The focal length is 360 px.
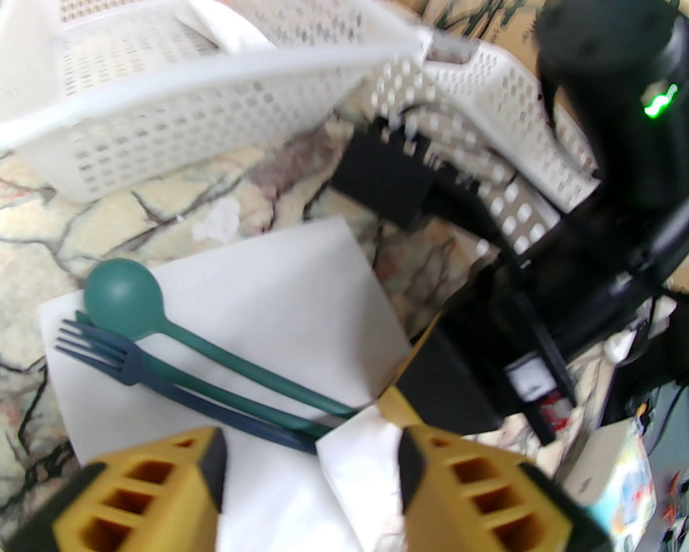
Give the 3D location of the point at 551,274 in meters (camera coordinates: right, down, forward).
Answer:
(0.092, 0.004, 0.115)

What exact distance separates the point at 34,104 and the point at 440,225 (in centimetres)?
31.5

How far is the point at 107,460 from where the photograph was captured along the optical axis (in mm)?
62

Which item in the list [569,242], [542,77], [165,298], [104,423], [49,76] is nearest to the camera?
[542,77]

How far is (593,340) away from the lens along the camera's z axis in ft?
0.35

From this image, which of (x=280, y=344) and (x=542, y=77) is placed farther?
(x=280, y=344)

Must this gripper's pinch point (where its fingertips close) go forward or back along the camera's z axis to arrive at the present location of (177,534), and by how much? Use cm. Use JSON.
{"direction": "back", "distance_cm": 4.0}

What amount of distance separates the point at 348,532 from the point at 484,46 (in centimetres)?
43.5

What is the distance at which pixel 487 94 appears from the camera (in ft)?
1.17

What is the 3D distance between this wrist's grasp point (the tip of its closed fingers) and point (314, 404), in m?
0.09

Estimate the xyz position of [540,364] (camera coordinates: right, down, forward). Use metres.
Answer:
(0.075, 0.033, 0.097)

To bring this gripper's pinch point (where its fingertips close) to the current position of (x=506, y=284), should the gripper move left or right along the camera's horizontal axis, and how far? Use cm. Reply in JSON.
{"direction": "right", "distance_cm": 7.0}

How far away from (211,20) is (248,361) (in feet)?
0.92

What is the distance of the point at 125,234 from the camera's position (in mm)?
189

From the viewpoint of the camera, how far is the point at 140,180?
0.20 metres

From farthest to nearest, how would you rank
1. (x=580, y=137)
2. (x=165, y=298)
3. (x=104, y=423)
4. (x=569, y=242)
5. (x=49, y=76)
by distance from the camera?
(x=580, y=137) > (x=49, y=76) > (x=165, y=298) > (x=104, y=423) > (x=569, y=242)

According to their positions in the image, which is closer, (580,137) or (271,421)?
(271,421)

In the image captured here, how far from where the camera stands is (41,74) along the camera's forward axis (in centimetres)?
19.5

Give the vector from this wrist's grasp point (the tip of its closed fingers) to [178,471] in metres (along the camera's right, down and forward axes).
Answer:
(-0.024, -0.001, -0.028)

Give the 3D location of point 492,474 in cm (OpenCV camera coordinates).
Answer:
(4.0, 4.6, 6.1)

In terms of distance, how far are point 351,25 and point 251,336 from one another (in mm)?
222

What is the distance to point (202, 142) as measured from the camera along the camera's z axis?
0.19 metres

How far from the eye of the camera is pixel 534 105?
12.19 inches

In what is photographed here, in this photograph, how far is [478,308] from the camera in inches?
5.17

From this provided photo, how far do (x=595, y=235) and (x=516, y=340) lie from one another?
5.4 centimetres

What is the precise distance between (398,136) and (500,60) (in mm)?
302

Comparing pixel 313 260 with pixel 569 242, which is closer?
pixel 569 242
